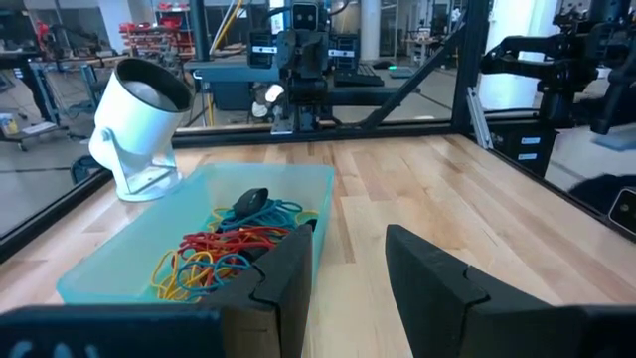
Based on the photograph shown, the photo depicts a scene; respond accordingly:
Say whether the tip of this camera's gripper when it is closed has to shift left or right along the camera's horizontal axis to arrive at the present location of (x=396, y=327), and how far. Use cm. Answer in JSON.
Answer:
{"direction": "right", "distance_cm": 4.4}

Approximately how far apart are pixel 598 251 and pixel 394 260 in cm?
30.6

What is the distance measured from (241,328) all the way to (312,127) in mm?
551

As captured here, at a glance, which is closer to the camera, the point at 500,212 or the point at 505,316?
the point at 505,316

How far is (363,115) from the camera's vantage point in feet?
2.006

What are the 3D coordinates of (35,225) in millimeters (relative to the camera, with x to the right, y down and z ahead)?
(-301, 46, 336)

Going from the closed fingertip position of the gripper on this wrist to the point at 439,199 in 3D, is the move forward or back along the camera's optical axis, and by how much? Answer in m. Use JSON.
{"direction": "forward", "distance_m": 0.257}

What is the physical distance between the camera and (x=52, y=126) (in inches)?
110.34

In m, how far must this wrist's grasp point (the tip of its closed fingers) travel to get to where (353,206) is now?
0.254

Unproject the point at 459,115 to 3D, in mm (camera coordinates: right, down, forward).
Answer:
(263, -126, 608)

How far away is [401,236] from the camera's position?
0.312 ft

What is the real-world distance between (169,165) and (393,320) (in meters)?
0.382

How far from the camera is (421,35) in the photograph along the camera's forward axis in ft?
9.620

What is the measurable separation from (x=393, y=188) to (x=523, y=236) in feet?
0.469

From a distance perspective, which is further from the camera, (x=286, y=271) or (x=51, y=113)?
(x=51, y=113)

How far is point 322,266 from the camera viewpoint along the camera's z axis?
283 mm

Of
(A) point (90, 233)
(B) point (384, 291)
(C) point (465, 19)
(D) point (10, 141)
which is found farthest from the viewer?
(D) point (10, 141)

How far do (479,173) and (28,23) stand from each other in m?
3.990

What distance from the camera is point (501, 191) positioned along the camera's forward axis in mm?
377

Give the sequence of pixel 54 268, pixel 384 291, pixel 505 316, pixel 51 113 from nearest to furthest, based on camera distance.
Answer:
pixel 505 316 → pixel 384 291 → pixel 54 268 → pixel 51 113

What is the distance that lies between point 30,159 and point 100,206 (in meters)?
2.638

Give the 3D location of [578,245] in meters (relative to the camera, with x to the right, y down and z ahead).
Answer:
(0.241, 0.059, 0.297)

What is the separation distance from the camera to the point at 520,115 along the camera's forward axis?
66.7 centimetres

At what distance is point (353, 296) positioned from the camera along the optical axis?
254mm

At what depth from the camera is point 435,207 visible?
0.355 metres

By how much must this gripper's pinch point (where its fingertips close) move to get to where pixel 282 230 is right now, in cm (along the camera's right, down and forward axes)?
(-4.8, 2.9, 21.3)

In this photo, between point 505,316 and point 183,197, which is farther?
point 183,197
